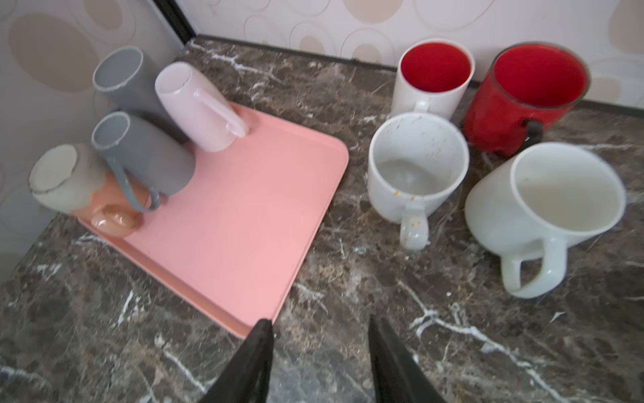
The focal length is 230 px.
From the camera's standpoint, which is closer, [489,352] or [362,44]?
[489,352]

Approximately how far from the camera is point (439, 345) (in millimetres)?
236

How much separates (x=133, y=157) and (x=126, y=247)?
0.432 ft

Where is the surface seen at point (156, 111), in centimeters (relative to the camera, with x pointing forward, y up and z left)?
(33.2, 12.1, 24.3)

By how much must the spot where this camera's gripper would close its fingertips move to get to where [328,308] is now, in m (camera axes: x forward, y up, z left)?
(0.171, -0.070, -0.010)

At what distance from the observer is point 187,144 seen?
1.271ft

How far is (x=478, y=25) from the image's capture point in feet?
1.032

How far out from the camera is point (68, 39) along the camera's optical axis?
1.250 feet

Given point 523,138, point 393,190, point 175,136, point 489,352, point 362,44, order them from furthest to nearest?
point 362,44 > point 175,136 > point 523,138 > point 489,352 > point 393,190

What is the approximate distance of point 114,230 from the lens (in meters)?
0.309

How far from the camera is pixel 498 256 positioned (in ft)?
0.846

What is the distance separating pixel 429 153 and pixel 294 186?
178mm

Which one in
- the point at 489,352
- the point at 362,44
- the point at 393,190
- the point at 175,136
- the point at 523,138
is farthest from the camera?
the point at 362,44

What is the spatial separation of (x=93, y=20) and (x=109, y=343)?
19.72 inches

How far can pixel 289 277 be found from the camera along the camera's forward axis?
281 mm

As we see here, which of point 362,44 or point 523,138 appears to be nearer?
point 523,138

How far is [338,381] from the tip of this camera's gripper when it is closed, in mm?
195

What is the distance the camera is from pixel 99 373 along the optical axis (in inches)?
10.98

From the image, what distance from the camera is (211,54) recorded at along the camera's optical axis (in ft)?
1.537

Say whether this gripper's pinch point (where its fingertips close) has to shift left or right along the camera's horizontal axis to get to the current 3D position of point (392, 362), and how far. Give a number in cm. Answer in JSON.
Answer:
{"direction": "right", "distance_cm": 2.2}

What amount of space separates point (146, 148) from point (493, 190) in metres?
0.402

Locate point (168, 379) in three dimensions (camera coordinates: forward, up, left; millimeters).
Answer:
(264, -198, 179)

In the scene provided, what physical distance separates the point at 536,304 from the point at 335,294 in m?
0.212

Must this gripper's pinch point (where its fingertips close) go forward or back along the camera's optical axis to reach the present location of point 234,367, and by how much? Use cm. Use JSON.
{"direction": "back", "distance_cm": 2.8}

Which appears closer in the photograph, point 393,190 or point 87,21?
point 393,190

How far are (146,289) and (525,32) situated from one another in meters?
0.605

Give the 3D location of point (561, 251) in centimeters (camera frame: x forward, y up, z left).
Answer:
(18.4, -4.0, -19.7)
